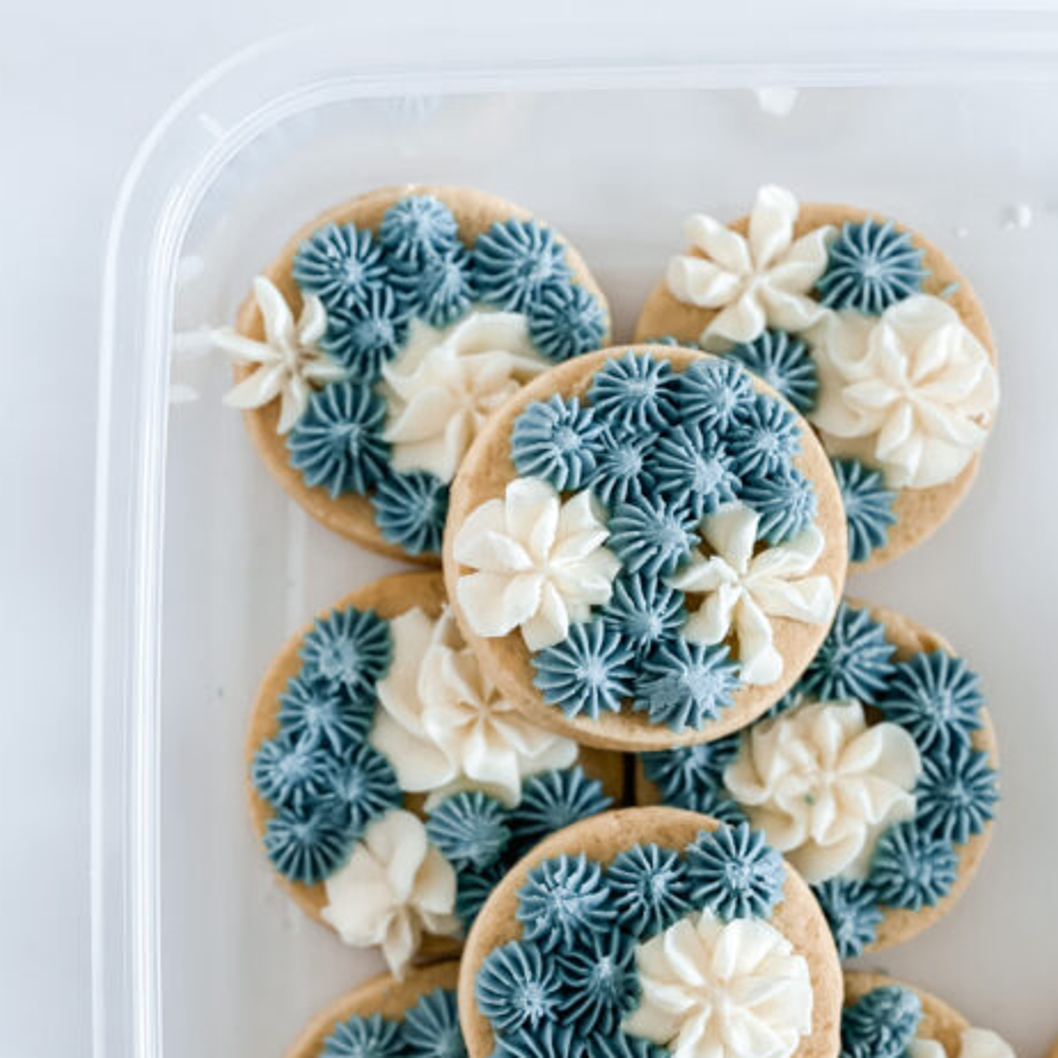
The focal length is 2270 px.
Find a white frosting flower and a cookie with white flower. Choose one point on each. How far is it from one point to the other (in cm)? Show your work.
White frosting flower: pixel (454, 717), depth ≈ 38.1 cm
Cookie with white flower: pixel (646, 548), depth ≈ 35.3 cm
Gap across the image ≈ 3.9 cm
Depth gap = 38.1 − 35.3 = 2.8 cm
Total distance = √(gap across the image² + depth gap²) = √(3.9² + 2.8²) = 4.8 cm
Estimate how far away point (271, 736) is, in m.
0.397
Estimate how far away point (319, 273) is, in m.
0.390
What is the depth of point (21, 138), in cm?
42.0
